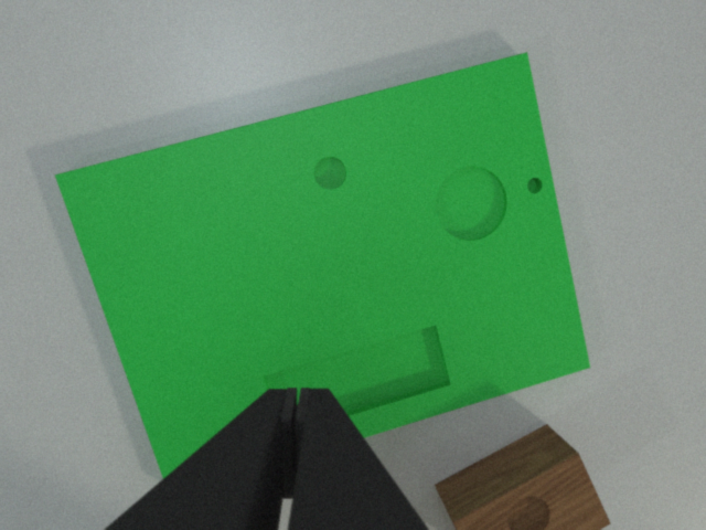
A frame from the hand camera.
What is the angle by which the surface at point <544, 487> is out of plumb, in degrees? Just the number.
90
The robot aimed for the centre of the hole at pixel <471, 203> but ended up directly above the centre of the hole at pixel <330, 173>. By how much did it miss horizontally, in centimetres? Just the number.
7
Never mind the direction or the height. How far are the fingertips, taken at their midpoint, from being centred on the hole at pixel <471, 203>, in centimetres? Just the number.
9
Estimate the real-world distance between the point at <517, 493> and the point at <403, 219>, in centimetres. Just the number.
13
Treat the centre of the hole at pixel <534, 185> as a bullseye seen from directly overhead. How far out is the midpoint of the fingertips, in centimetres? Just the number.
12
